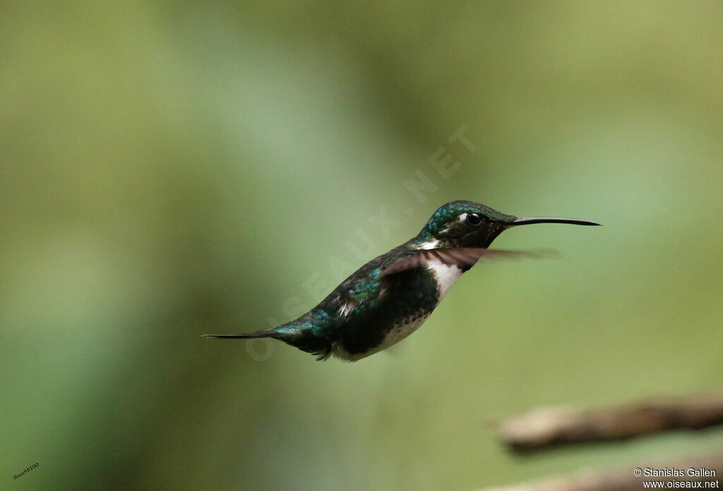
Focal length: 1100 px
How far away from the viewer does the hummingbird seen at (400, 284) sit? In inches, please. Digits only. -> 8.4
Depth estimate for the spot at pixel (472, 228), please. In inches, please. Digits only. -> 8.3
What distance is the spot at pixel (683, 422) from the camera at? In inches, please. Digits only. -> 9.1
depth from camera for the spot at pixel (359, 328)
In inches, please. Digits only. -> 8.4
